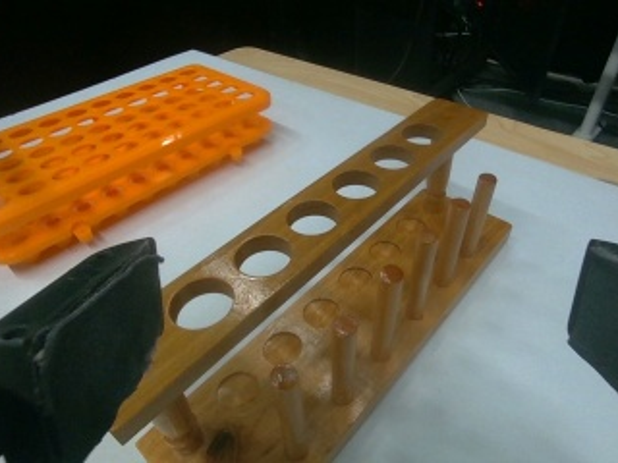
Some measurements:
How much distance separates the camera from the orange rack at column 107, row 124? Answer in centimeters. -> 34.3 cm
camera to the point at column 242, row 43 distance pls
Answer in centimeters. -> 151.9 cm
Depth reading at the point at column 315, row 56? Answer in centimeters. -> 163.7 cm
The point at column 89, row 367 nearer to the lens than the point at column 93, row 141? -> yep
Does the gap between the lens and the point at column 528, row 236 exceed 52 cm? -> nope
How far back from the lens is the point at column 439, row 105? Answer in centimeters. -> 25.3 cm
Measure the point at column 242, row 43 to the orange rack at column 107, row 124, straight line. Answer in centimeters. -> 132.0 cm
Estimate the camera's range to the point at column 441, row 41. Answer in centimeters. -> 161.8 cm
